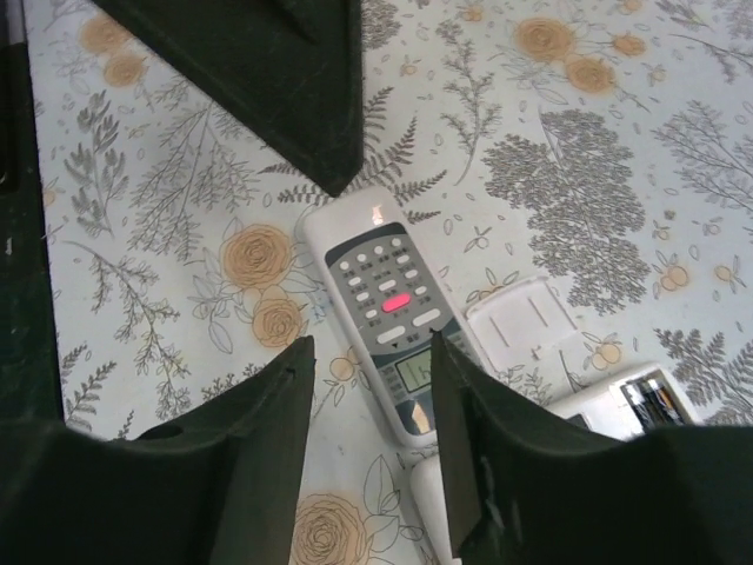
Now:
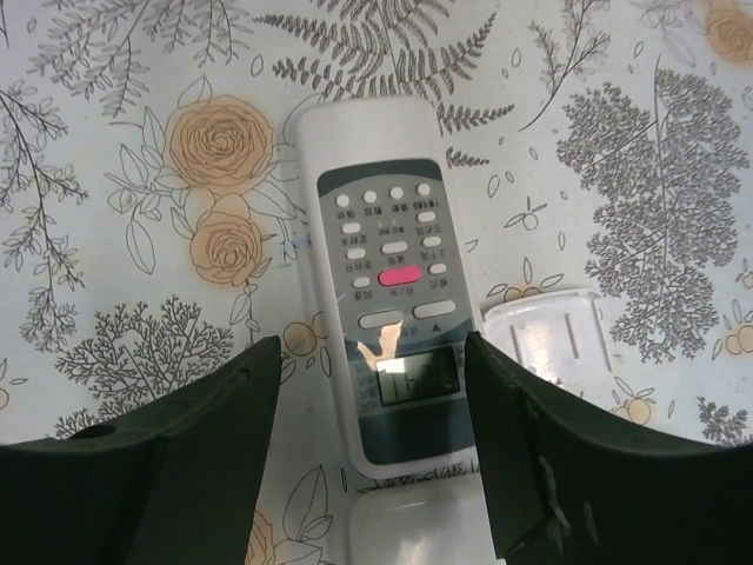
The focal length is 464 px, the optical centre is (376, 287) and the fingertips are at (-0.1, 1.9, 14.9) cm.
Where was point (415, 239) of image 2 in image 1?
[400, 276]
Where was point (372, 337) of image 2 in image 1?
[388, 348]
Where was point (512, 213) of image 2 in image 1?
[467, 241]
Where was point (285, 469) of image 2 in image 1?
[356, 463]
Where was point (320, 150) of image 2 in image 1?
[321, 238]
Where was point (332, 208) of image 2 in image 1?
[338, 272]
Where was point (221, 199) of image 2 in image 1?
[265, 291]
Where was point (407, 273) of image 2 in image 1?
[400, 299]
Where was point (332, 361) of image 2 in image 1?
[367, 376]
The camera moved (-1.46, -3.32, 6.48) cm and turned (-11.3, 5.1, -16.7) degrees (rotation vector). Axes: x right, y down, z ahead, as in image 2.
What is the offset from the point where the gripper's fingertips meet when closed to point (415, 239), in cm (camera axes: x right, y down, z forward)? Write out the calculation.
Same point in image 1: (400, 276)
Lens distortion: small
Corrected for the turn = (400, 276) rotated by (11.3, -5.1, 16.7) degrees = (375, 186)
Parallax in y = 186 − 239 = -53 px
Pixels from centre = 186 − 287 = -101 px
Depth = (focal length × move down − pixels from centre × move ahead) / parallax = (464 × (-3.32) − (-101) × 6.48) / (-53) = (-1540.48 − (-654.48)) / (-53) = -886 / (-53) = 16.7 cm
Right of the camera = (x − centre x) × depth / focal length = (415 − 376) × 16.7 / 464 = 1.4 cm
Down from the camera = (y − centre y) × depth / focal length = (239 − 287) × 16.7 / 464 = -1.7 cm
From the fingertips = (right, down, depth) − fingertips = (1.4, -1.7, 16.7) − (-0.1, 1.9, 14.9) = (1.5, -3.6, 1.8) cm
Would the fingertips close on that exact spot? no
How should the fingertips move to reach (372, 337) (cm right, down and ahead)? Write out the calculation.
Same point in image 1: (388, 348)
Lens distortion: small
Corrected for the turn = (388, 348) rotated by (11.3, -5.1, 16.7) degrees = (342, 252)
Parallax in y = 252 − 337 = -85 px
Pixels from centre = 252 − 287 = -35 px
Depth = (focal length × move down − pixels from centre × move ahead) / parallax = (464 × (-3.32) − (-35) × 6.48) / (-85) = (-1540.48 − (-226.8)) / (-85) = -1313.68 / (-85) = 15.5 cm
Right of the camera = (x − centre x) × depth / focal length = (372 − 376) × 15.5 / 464 = -0.1 cm
Down from the camera = (y − centre y) × depth / focal length = (337 − 287) × 15.5 / 464 = 1.7 cm
From the fingertips = (right, down, depth) − fingertips = (-0.1, 1.7, 15.5) − (-0.1, 1.9, 14.9) = (0.0, -0.2, 0.6) cm
Would the fingertips close on that exact spot? maybe
